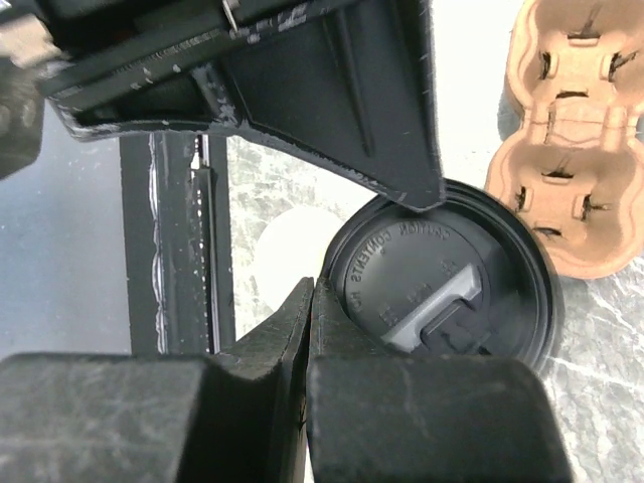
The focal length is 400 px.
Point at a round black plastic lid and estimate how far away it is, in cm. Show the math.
Pixel: (453, 279)
Opposite edges: (327, 252), (559, 284)
Apparent size = sqrt((559 - 327)^2 + (284 - 252)^2) = 234 px
True size ≈ 8.8 cm
Depth = focal length * true size / apparent size = 400 * 8.8 / 234 = 15.0 cm
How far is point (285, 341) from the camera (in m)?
0.087
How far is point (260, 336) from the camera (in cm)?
9.1
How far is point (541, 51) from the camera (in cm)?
31.9
